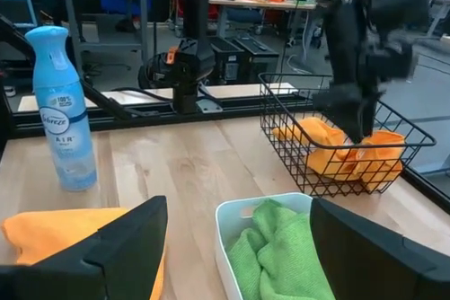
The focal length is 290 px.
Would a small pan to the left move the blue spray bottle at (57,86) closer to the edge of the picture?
no
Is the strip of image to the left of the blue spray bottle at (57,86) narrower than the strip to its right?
yes
